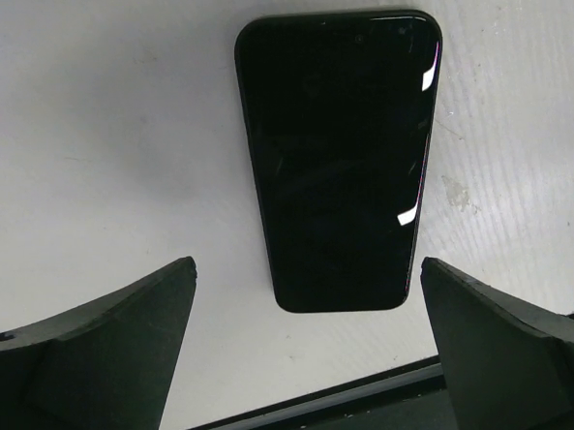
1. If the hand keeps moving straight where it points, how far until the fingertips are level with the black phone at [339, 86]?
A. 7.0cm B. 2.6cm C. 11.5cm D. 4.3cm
D.
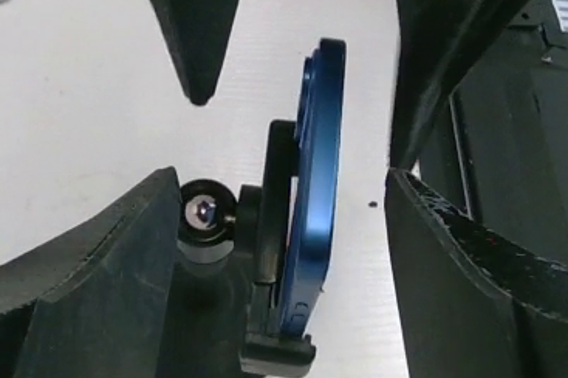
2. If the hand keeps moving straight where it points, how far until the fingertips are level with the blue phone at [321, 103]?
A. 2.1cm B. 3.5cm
A.
